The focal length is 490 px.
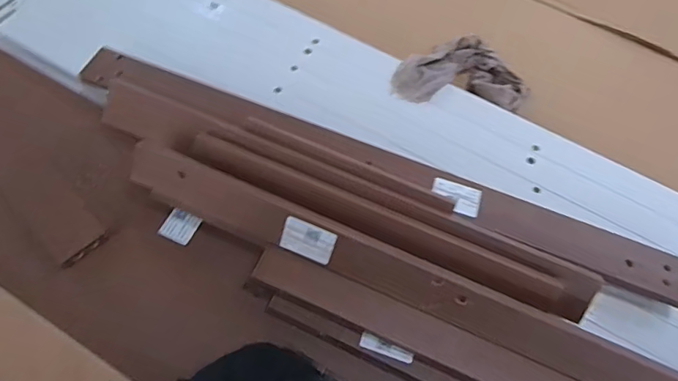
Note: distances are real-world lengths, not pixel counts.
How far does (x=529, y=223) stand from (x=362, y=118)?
0.279m

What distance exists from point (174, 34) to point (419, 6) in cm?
94.2

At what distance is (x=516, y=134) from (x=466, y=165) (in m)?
0.093

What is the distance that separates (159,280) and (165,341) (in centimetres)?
7.3

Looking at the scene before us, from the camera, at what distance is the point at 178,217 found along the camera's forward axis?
62.3 centimetres

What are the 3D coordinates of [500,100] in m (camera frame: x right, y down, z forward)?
(0.252, -0.141, 0.768)

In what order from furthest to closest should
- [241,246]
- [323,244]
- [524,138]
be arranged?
[524,138]
[241,246]
[323,244]

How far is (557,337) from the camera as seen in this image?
532mm

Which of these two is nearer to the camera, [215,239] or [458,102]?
[215,239]

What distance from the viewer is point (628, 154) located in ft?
5.026

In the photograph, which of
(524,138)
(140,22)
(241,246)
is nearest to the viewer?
(241,246)

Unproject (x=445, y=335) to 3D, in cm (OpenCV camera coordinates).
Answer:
(11.6, 15.8, 54.5)

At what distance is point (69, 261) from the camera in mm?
584

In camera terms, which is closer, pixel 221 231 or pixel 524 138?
pixel 221 231

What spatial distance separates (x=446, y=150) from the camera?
28.39 inches

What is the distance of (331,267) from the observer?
567mm

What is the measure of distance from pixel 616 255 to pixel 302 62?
51.0 cm

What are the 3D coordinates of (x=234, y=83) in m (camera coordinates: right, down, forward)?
(-0.162, -0.166, 0.752)

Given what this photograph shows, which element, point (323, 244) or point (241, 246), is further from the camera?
point (241, 246)

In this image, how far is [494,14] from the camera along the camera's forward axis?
5.013 feet

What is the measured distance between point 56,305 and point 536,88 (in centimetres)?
150.3

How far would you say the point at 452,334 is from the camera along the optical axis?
54.3 centimetres

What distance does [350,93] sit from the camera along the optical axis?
75.4 centimetres
